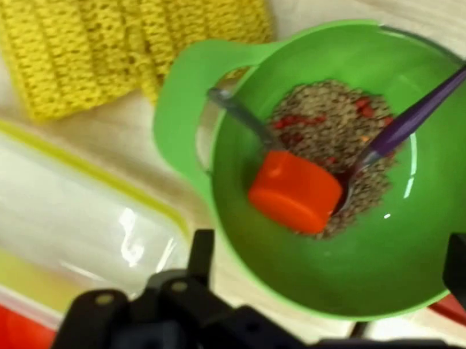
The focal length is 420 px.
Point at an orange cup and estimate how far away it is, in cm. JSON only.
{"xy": [294, 193], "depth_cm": 28.0}
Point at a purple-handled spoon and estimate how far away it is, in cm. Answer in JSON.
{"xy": [407, 123], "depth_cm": 27.0}
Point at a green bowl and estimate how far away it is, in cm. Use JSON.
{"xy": [363, 275], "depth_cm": 32.0}
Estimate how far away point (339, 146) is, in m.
0.331
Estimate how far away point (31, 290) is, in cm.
31.9
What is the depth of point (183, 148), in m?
0.262
